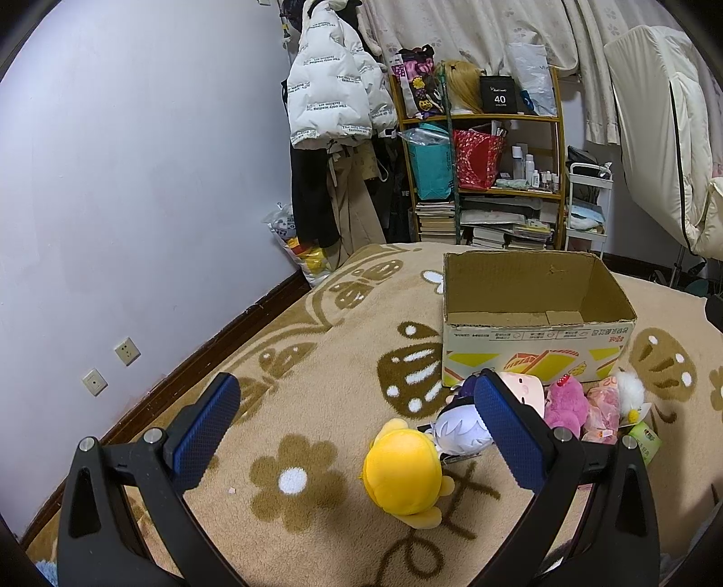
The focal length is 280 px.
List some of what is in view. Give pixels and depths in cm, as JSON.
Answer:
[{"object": "wall", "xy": [136, 203], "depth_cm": 75.1}, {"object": "beige bed blanket", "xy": [316, 361], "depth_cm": 39.7}, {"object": "white-haired doll", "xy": [461, 429], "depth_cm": 20.3}, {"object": "yellow plush", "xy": [405, 472], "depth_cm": 20.6}]

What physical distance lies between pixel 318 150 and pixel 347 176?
170 mm

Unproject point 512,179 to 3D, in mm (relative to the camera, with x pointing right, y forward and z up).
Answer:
(674, 1005, 501)

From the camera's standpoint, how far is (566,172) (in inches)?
30.38

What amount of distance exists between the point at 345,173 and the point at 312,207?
0.205 metres

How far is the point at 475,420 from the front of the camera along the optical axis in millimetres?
202

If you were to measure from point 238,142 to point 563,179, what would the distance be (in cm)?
137.6

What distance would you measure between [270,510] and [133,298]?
3.242 feet

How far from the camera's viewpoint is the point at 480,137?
894mm

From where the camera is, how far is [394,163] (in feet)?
4.070

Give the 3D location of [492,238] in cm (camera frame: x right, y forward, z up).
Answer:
(59.8, 112.2, 25.3)

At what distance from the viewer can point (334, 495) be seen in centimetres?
23.2

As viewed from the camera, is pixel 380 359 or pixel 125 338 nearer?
pixel 380 359

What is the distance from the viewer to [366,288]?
56.5cm

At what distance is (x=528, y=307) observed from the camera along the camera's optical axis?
1.231 feet

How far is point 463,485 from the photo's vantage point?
0.216 m

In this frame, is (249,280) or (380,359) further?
(249,280)

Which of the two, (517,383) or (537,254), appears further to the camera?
(537,254)
